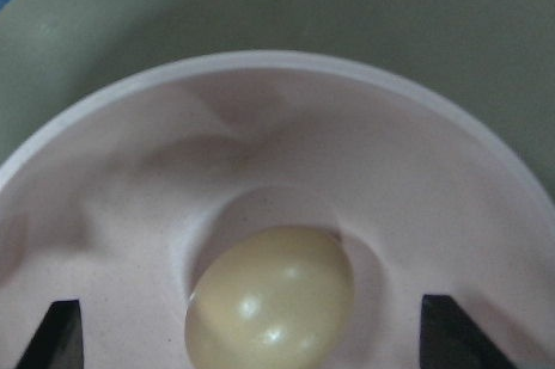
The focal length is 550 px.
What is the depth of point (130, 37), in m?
0.182
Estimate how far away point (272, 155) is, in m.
0.180
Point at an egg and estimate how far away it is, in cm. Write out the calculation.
Pixel: (270, 302)
Edges: (187, 351), (350, 269)
Apparent size = √((350 - 187)² + (351 - 269)²) = 182 px
Actual size ≈ 5.6 cm
Depth = focal length × actual size / apparent size = 550 × 5.6 / 182 = 16.9 cm
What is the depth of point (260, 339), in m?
0.161
